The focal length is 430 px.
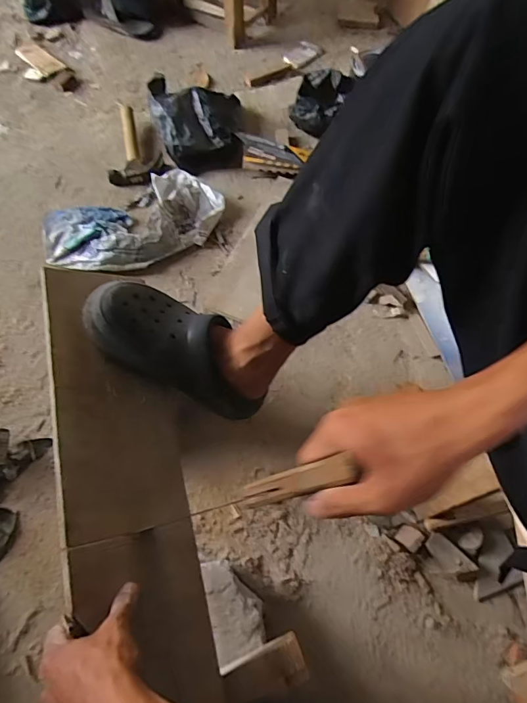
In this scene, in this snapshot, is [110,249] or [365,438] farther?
[110,249]

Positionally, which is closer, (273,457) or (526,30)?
(526,30)

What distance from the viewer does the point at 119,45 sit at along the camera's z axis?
1.227 metres

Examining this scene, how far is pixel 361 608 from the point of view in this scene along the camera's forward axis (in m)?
0.606

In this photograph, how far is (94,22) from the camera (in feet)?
4.015

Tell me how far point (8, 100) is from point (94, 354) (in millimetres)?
979

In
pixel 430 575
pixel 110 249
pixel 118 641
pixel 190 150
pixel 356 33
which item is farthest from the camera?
pixel 356 33

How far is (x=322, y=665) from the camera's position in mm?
568

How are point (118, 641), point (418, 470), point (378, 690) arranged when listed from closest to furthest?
point (418, 470) → point (118, 641) → point (378, 690)

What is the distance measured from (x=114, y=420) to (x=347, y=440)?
1.168 feet

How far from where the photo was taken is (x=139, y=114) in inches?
42.05

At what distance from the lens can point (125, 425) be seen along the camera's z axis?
0.540 m

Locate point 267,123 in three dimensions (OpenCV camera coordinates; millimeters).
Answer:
(9, -538, 1014)

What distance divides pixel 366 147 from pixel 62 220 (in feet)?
2.382

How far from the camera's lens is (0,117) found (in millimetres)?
1100

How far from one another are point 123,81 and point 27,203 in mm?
480

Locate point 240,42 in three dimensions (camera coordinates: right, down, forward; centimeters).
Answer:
(-6.7, -88.2, 122.5)

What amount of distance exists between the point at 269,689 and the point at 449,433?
412 millimetres

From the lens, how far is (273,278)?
1.579 feet

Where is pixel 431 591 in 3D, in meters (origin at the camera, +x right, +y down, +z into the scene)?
(0.239, 0.341, 0.610)

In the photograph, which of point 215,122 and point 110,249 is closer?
point 110,249

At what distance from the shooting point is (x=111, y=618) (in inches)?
15.64

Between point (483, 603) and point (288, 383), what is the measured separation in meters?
0.426
